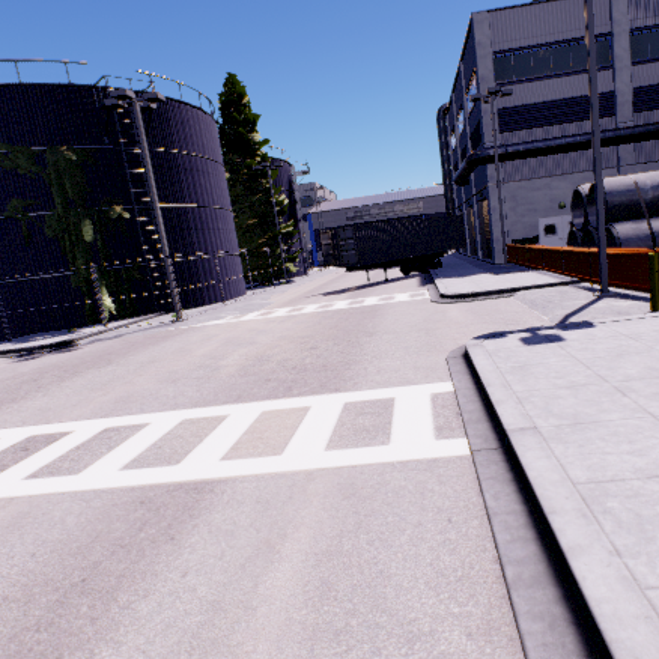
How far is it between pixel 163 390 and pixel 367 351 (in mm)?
4606

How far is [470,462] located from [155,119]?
28862 millimetres

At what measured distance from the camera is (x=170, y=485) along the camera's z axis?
6.01 meters

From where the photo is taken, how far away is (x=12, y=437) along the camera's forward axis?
30.2ft

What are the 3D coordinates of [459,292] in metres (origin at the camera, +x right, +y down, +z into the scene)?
(4.95, -1.39, 17.65)

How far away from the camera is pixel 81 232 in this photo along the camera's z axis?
86.4 feet

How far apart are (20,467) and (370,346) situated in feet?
23.8

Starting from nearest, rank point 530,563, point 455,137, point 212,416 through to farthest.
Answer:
point 530,563
point 212,416
point 455,137

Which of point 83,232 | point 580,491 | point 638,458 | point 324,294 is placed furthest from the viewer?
point 324,294

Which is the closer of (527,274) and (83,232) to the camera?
(527,274)

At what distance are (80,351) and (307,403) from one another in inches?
557

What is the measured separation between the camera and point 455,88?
41760mm

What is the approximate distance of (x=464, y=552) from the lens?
3.76 m

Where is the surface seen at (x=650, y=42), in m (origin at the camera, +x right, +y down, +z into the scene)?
(19.18, -17.10, 26.56)

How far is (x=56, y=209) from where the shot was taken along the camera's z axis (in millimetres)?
25929

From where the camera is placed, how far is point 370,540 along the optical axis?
4.16m

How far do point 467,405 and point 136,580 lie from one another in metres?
4.45

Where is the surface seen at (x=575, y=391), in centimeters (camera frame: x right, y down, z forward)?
(322, 81, 597)

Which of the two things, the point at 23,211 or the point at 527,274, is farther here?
the point at 23,211

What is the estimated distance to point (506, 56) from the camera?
2815cm

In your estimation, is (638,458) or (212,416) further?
(212,416)

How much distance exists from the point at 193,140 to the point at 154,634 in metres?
31.0

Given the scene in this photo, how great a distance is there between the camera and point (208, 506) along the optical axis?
5.32 meters
